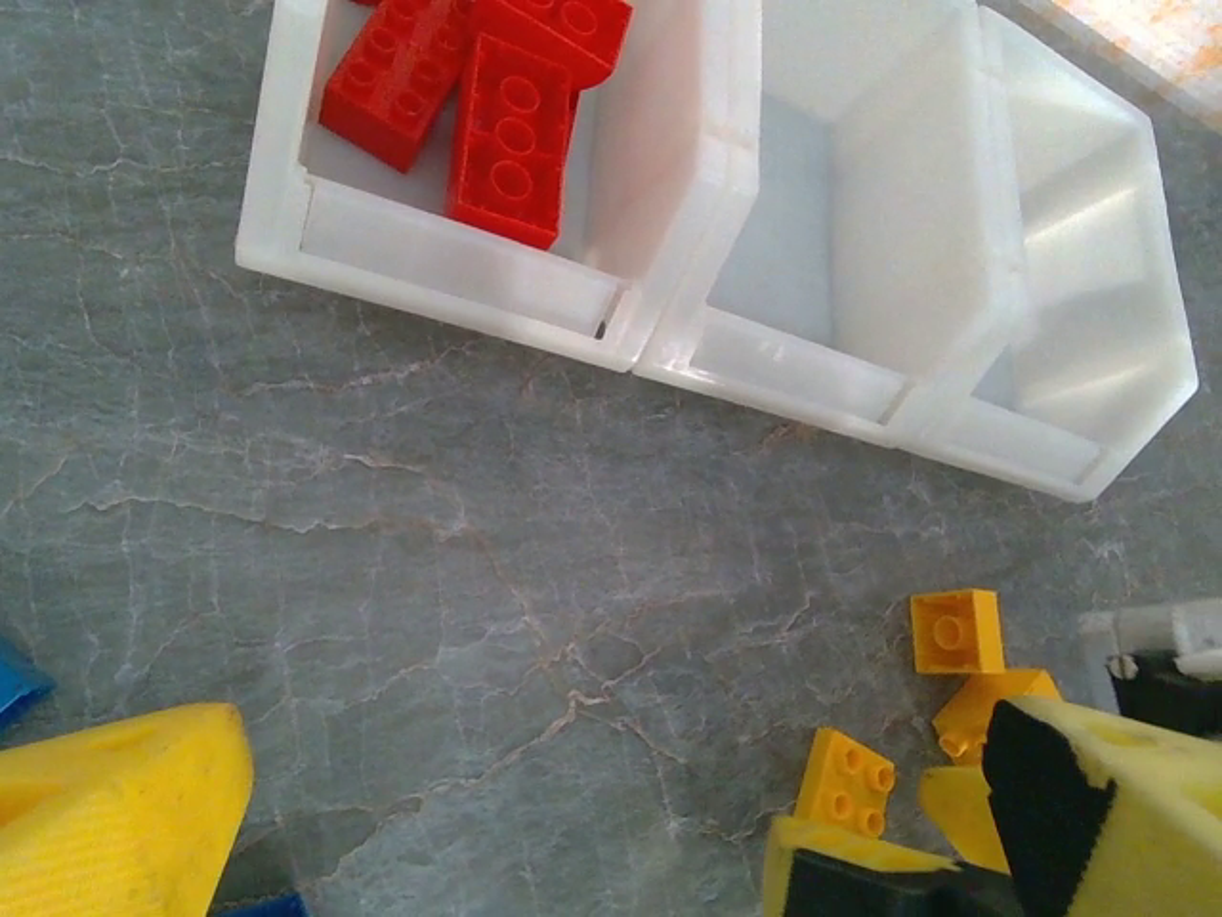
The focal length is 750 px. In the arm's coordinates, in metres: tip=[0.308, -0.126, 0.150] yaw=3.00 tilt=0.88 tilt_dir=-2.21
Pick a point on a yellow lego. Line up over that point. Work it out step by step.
Yellow lego: pixel (850, 778)
Spot straight below the gripper: (371, 712)
Error right in the picture ≈ 0.167 m
Error up in the picture ≈ -0.027 m
Picture right, in the arm's axes = (cos(yaw), sin(yaw)) = (cos(3.00), sin(3.00)) = (-0.990, 0.141)
Picture up, in the arm's axes = (-sin(yaw), cos(yaw)) = (-0.141, -0.990)
Move = error right × picture right + error up × picture up = 0.167 × (-0.990, 0.141) + (-0.027) × (-0.141, -0.990) = (-0.162, 0.050) m
Target = tip + move = (0.308, -0.126) + (-0.162, 0.050) = (0.146, -0.076) m
Distance to move = √((-0.162)² + 0.050²) = 0.170 m
Lined up before the move (within 0.02 m)? 0.170 ≥ 0.02, so no
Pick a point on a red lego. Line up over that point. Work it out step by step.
Red lego: pixel (516, 106)
Spot straight below the gripper: (371, 712)
Error right in the picture ≈ 0.021 m
Error up in the picture ≈ 0.181 m
Picture right, in the arm's axes = (cos(yaw), sin(yaw)) = (cos(3.00), sin(3.00)) = (-0.990, 0.141)
Picture up, in the arm's axes = (-sin(yaw), cos(yaw)) = (-0.141, -0.990)
Move = error right × picture right + error up × picture up = 0.021 × (-0.990, 0.141) + 0.181 × (-0.141, -0.990) = (-0.046, -0.176) m
Target = tip + move = (0.308, -0.126) + (-0.046, -0.176) = (0.262, -0.302) m
Distance to move = √((-0.046)² + (-0.176)²) = 0.182 m
Lined up before the move (within 0.02 m)? 0.182 ≥ 0.02, so no
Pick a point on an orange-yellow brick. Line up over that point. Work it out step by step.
Orange-yellow brick: pixel (961, 725)
Spot straight below the gripper: (371, 712)
Error right in the picture ≈ 0.227 m
Error up in the picture ≈ -0.010 m
Picture right, in the arm's axes = (cos(yaw), sin(yaw)) = (cos(3.00), sin(3.00)) = (-0.990, 0.141)
Picture up, in the arm's axes = (-sin(yaw), cos(yaw)) = (-0.141, -0.990)
Move = error right × picture right + error up × picture up = 0.227 × (-0.990, 0.141) + (-0.010) × (-0.141, -0.990) = (-0.223, 0.042) m
Target = tip + move = (0.308, -0.126) + (-0.223, 0.042) = (0.085, -0.084) m
Distance to move = √((-0.223)² + 0.042²) = 0.227 m
Lined up before the move (within 0.02 m)? 0.227 ≥ 0.02, so no
